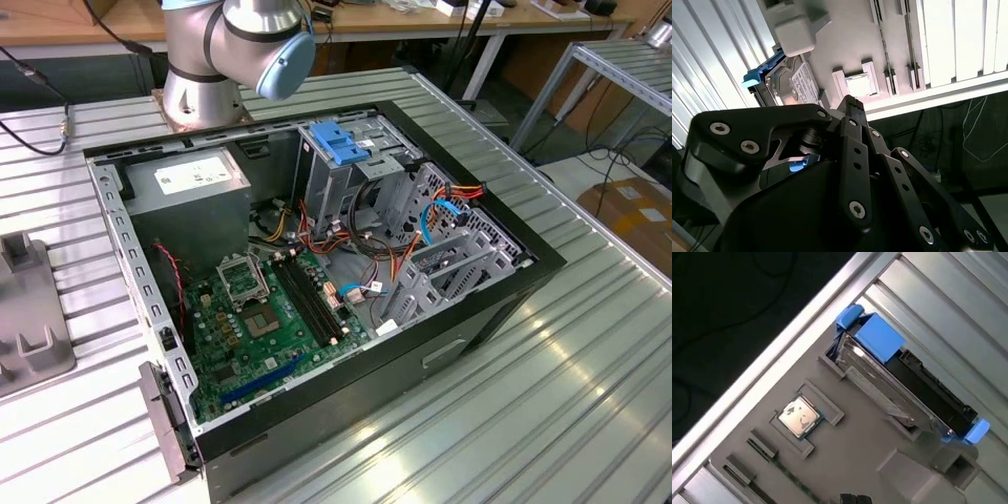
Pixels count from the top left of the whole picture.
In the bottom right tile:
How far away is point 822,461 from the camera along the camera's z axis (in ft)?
1.111

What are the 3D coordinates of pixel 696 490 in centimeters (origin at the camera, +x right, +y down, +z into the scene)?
(-15.6, 12.2, 33.5)

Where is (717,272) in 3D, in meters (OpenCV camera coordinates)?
(-0.437, -0.376, 1.129)

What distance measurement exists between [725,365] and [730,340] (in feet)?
0.298

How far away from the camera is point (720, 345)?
1.122 metres

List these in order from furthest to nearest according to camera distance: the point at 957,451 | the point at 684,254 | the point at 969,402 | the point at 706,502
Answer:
the point at 684,254 → the point at 969,402 → the point at 706,502 → the point at 957,451

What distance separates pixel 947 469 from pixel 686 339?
3.477 feet

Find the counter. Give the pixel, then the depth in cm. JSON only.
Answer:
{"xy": [1005, 286], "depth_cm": 37.0}

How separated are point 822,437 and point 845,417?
33 mm

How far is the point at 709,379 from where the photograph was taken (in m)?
1.117

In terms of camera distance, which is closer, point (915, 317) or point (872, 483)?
point (872, 483)

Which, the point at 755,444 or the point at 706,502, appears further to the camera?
the point at 706,502

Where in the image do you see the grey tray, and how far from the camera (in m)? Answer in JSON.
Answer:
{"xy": [843, 456], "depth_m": 0.340}

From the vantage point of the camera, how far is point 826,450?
13.36 inches

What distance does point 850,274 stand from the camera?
359 mm

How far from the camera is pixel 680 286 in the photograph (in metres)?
1.117

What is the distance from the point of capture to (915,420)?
0.796ft

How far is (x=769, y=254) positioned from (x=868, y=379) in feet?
3.411

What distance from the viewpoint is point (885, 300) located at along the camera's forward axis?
0.362 metres
